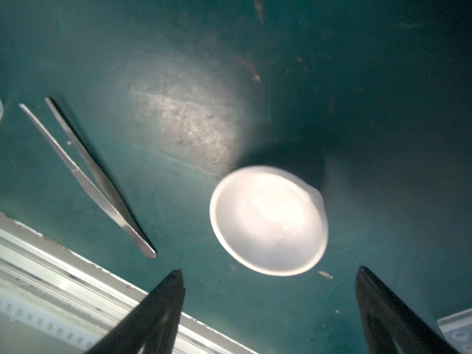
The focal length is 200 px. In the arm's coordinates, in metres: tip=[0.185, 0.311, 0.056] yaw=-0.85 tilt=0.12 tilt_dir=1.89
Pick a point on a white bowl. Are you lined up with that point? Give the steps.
White bowl: pixel (268, 220)
Where the gripper would land: (269, 222)
Gap right in the image ≈ -0.001 m
Gap up in the image ≈ 0.001 m
Image right, in the arm's axes = (cos(yaw), sin(yaw)) = (cos(-0.85), sin(-0.85)) = (0.660, -0.751)
Image up, in the arm's axes = (-sin(yaw), cos(yaw)) = (0.751, 0.660)
Move = gap right · image right + gap up · image up = -0.001 · (0.660, -0.751) + 0.001 · (0.751, 0.660) = (0.000, 0.001) m
New position = tip + move = (0.185, 0.311) + (0.000, 0.001) = (0.185, 0.312) m
Length of the move = √(0.000² + 0.001²) = 0.001 m
Lined up (within 0.02 m)? 0.001 < 0.02, so yes
